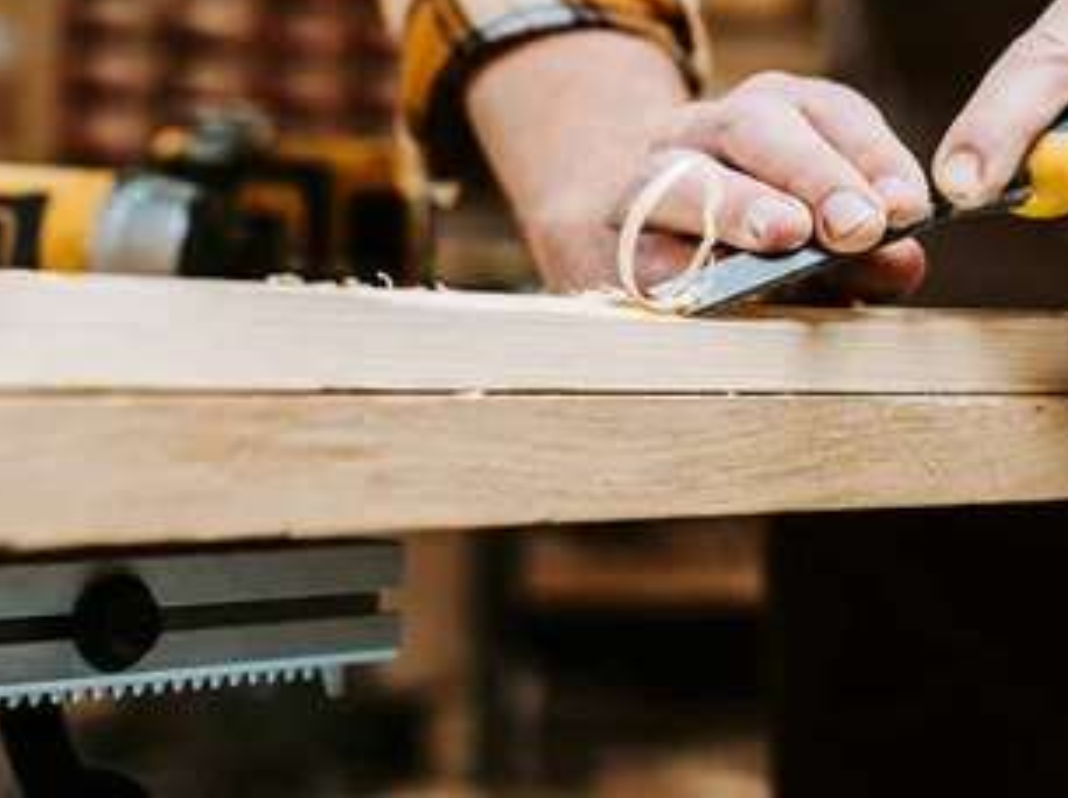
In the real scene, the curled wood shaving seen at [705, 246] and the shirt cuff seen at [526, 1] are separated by 27.3 cm, point to point.
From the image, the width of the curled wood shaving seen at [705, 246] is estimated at 2.5 cm.
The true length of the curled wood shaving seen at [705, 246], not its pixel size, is 4.3 cm.
